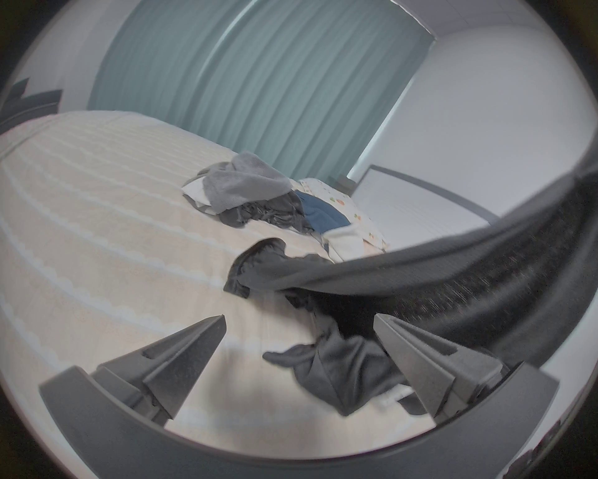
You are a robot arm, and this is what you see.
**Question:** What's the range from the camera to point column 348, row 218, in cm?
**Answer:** 74.1 cm

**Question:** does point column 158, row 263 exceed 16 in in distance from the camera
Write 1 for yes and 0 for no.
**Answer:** 0

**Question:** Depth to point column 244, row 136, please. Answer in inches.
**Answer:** 49.4 in

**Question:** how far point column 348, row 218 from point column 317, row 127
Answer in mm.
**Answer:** 1072 mm

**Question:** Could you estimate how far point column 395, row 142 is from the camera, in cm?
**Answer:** 104.0 cm

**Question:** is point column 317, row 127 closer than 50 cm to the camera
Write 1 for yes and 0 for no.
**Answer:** 0

